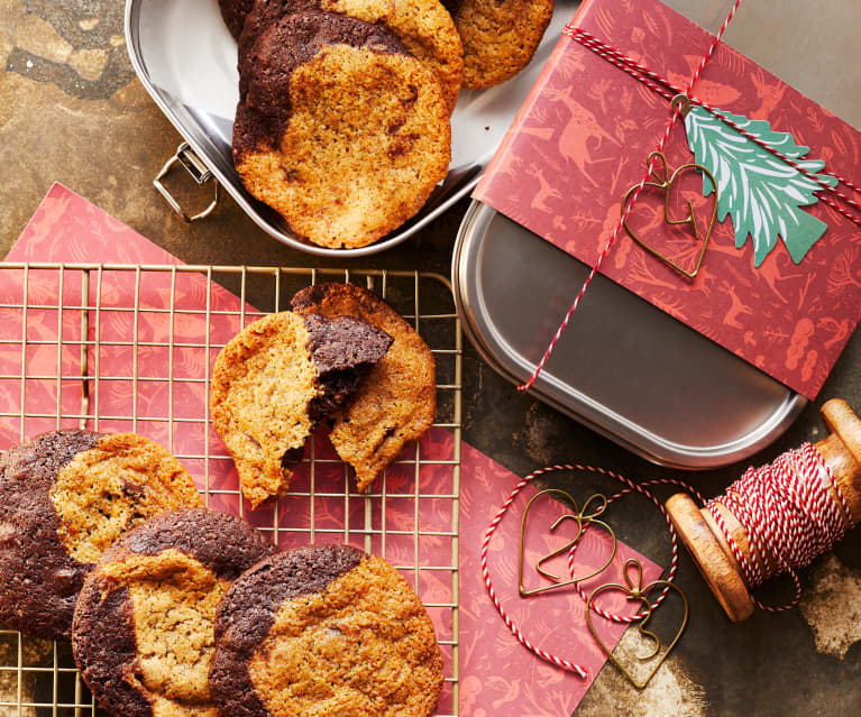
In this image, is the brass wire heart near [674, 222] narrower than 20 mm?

no

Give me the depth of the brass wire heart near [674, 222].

roughly 418 mm

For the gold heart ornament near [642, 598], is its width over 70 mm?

no

